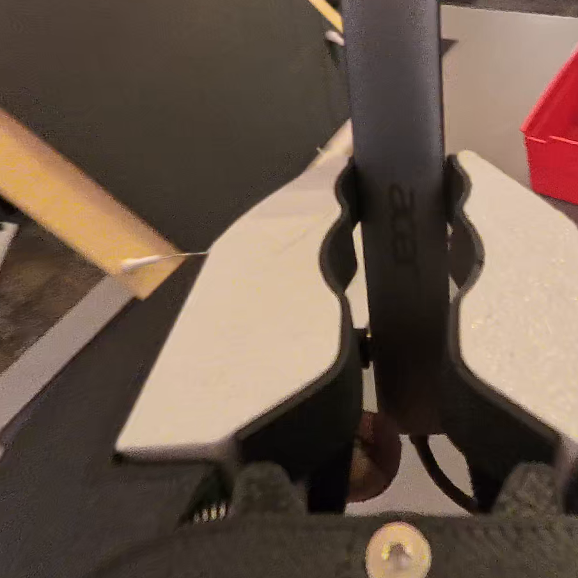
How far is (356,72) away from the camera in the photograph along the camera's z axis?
4.09 inches

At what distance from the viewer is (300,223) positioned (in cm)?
10.1

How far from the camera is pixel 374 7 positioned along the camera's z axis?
0.316 feet

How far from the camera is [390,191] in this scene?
11.5cm

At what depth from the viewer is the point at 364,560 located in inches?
2.13

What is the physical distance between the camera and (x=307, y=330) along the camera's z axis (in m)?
0.081

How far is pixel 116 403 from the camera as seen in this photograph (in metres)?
0.077
